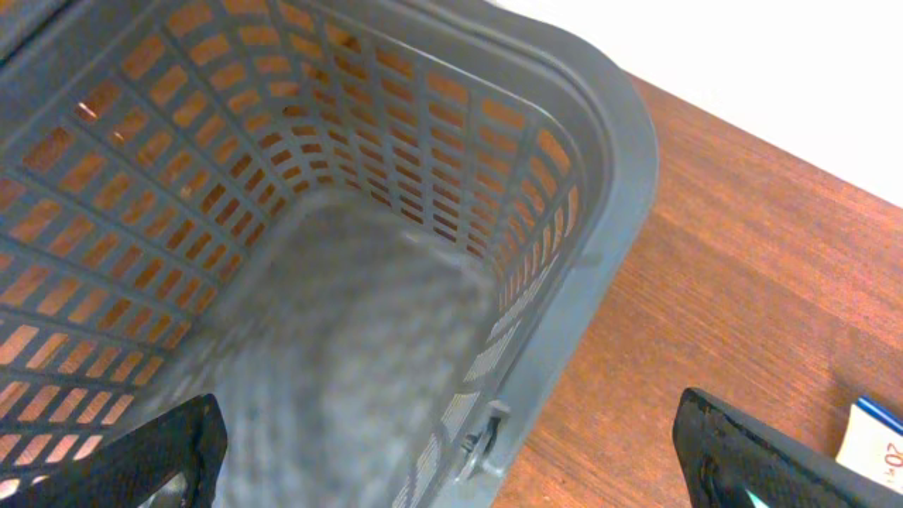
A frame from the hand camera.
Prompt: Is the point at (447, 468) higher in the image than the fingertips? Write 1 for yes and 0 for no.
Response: 0

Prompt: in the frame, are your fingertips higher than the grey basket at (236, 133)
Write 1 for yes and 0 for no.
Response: 0

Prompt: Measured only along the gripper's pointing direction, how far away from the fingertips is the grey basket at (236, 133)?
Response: approx. 27.5 cm

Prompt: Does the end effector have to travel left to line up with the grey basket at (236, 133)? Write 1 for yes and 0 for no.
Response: 1

